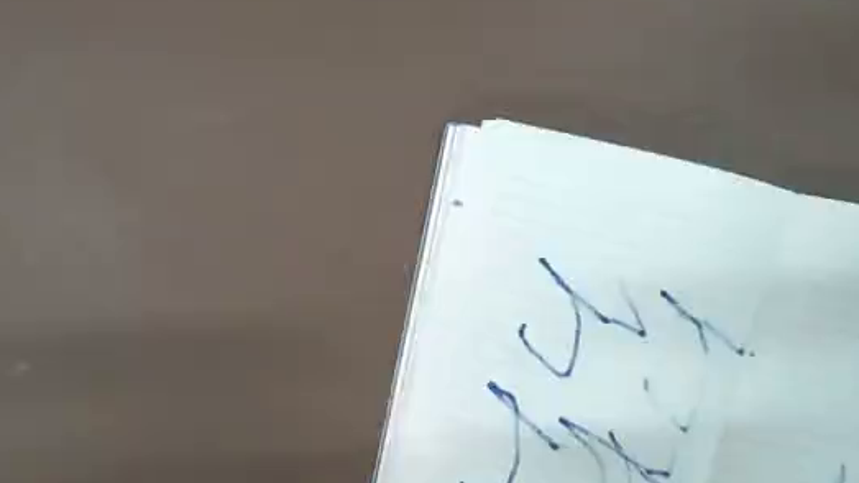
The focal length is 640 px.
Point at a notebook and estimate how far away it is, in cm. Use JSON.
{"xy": [669, 354], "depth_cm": 28.3}
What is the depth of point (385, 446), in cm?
30.1
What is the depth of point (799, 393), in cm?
28.2
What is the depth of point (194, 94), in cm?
28.6
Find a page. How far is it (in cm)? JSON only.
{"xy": [595, 276], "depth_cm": 28.1}
